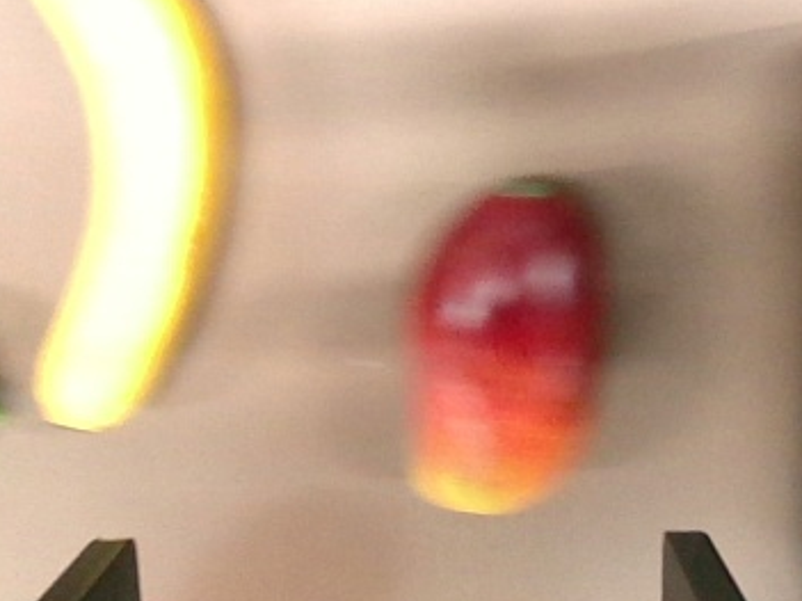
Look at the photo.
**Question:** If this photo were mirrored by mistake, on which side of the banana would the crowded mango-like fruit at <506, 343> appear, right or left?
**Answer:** Left

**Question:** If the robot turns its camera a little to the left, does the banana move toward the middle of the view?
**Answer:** Yes

